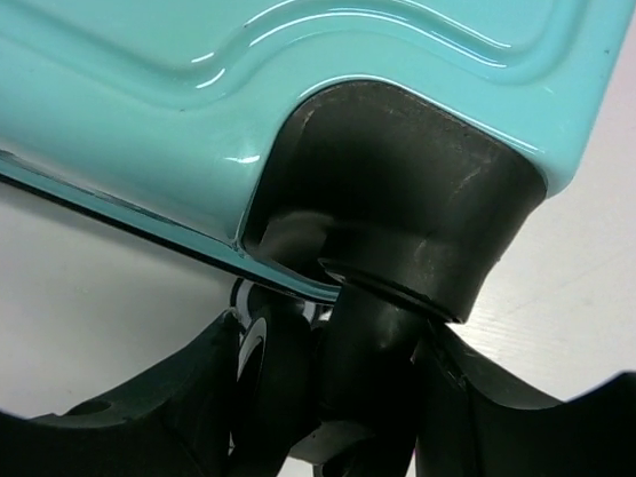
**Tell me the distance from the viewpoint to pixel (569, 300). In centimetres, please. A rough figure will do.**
The camera is 32 cm from pixel (569, 300).

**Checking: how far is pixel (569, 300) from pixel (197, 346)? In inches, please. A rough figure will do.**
I'd say 12 in.

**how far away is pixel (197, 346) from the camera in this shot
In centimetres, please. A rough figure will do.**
11 cm from the camera.

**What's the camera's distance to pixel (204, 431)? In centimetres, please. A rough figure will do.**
I'd say 10 cm.

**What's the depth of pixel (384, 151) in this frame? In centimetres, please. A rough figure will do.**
10 cm or so.

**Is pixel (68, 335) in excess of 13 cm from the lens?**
Yes.

